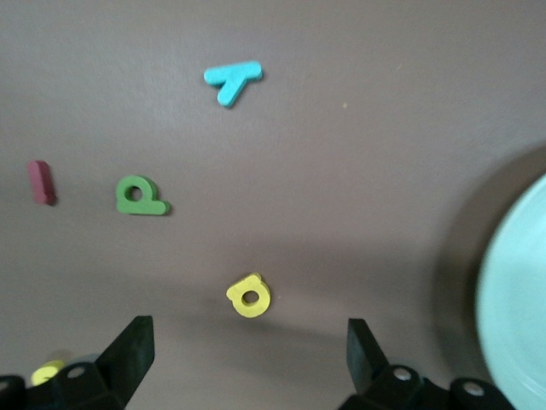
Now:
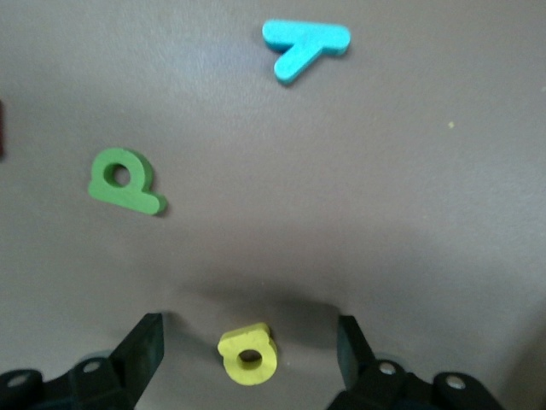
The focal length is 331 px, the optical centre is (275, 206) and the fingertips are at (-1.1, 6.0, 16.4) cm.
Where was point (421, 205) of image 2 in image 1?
[341, 163]
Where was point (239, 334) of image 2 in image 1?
[239, 282]
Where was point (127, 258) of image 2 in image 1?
[153, 249]
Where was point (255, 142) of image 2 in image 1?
[218, 150]
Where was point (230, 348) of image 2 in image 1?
[235, 293]
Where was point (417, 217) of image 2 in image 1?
[341, 172]
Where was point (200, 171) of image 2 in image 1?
[187, 178]
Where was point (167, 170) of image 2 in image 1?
[165, 183]
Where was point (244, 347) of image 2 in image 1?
[245, 290]
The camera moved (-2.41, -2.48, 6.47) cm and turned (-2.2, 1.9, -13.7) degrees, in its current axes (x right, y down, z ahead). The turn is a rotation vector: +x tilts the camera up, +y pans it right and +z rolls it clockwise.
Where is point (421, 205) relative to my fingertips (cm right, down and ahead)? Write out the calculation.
Match in image 1: (341, 163)
Lens distortion: small
Without the rotation = (341, 163) rotated by (2.2, -1.9, 13.7) degrees = (340, 166)
Parallax in x = 340 − 421 = -81 px
Pixels from centre = 340 − 275 = 65 px
Depth = (focal length × move right − pixels from centre × move ahead) ÷ parallax = (331 × (-2.41) − 65 × 6.47) ÷ (-81) = (-797.71 − 420.55) ÷ (-81) = -1218.26 ÷ (-81) = 15.0 cm
Right of the camera = (x − centre x) × depth ÷ focal length = (421 − 275) × 15.0 ÷ 331 = 6.6 cm
Down from the camera = (y − centre y) × depth ÷ focal length = (205 − 206) × 15.0 ÷ 331 = 0.0 cm
From the fingertips = (right, down, depth) − fingertips = (6.6, 0.0, 15.0) − (-1.1, 6.0, 16.4) = (7.7, -6.0, -1.4) cm
Between the fingers? no
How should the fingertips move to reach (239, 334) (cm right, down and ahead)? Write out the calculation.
Match in image 1: (239, 282)
Lens distortion: small
Without the rotation = (239, 282) rotated by (2.2, -1.9, 13.7) degrees = (213, 257)
Parallax in y = 257 − 334 = -77 px
Pixels from centre = 257 − 206 = 51 px
Depth = (focal length × move down − pixels from centre × move ahead) ÷ parallax = (331 × (-2.48) − 51 × 6.47) ÷ (-77) = (-820.88 − 329.97) ÷ (-77) = -1150.85 ÷ (-77) = 14.9 cm
Right of the camera = (x − centre x) × depth ÷ focal length = (239 − 275) × 14.9 ÷ 331 = -1.6 cm
Down from the camera = (y − centre y) × depth ÷ focal length = (334 − 206) × 14.9 ÷ 331 = 5.8 cm
From the fingertips = (right, down, depth) − fingertips = (-1.6, 5.8, 14.9) − (-1.1, 6.0, 16.4) = (-0.5, -0.2, -1.5) cm
Between the fingers? yes
